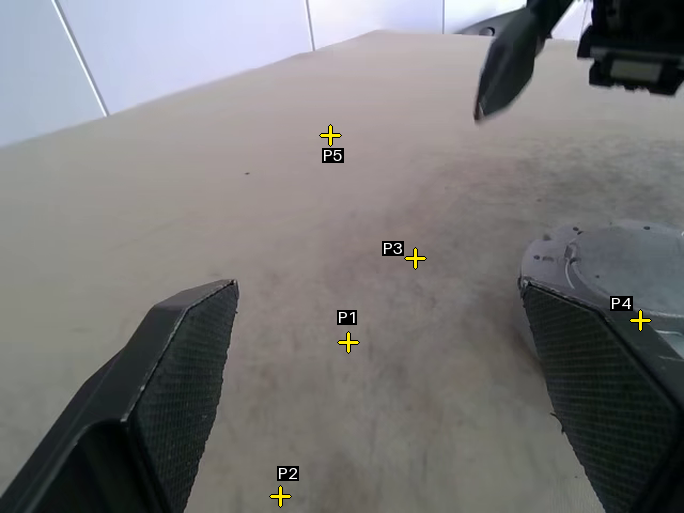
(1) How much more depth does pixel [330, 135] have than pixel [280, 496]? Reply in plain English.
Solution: Roughly 26.8 cm farther from the camera.
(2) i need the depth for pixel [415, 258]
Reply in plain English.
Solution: Around 24.1 cm.
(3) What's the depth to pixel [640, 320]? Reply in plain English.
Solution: 7.4 cm.
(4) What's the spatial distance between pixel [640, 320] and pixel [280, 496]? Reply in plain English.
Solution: Straight line: 12.5 cm.
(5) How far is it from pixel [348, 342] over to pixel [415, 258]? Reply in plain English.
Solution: About 7.1 cm, straight-line.
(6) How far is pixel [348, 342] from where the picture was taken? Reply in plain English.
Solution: Looks like 19.6 cm.
